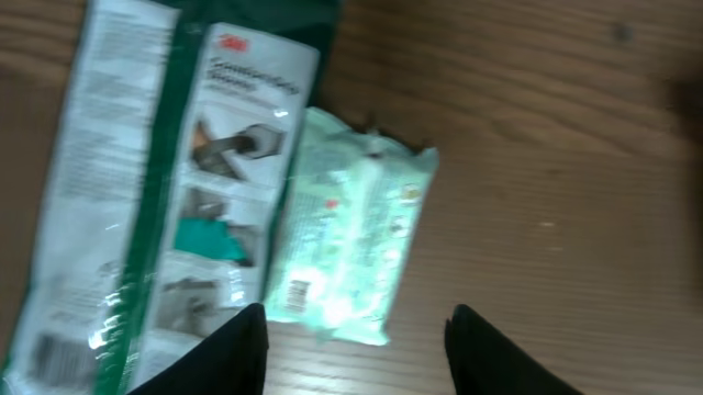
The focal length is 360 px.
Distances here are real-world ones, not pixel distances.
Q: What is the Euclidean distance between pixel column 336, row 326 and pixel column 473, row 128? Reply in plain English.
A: Measured point to point, pixel column 336, row 326 and pixel column 473, row 128 are 153 mm apart.
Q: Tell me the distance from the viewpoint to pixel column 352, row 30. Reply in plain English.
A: The camera sees pixel column 352, row 30 at a depth of 222 mm.
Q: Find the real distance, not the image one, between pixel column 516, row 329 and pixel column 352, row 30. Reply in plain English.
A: Measured point to point, pixel column 516, row 329 and pixel column 352, row 30 are 228 mm apart.
